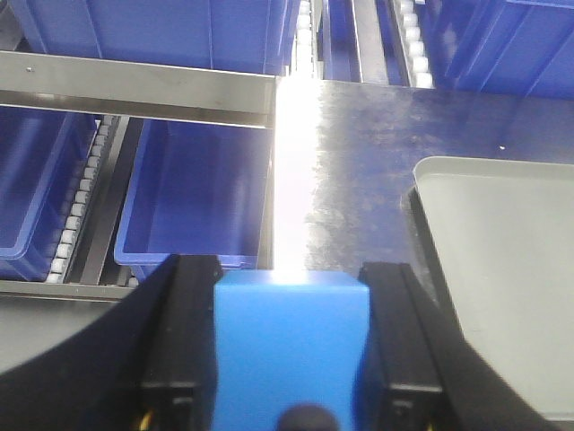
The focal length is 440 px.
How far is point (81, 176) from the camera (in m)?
1.168
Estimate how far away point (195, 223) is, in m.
1.062
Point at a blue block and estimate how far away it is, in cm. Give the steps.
Location: (291, 329)
Opposite edges: (216, 350), (362, 353)
Span in the image = sqrt((362 - 216)^2 + (353 - 350)^2) = 146 px
Real span: about 3.0 cm
Depth = focal length * real span / span in the image = 440 * 3.0 / 146 = 9.0 cm
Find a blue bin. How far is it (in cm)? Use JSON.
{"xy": [29, 162], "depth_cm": 116.9}
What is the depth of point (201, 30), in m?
0.522
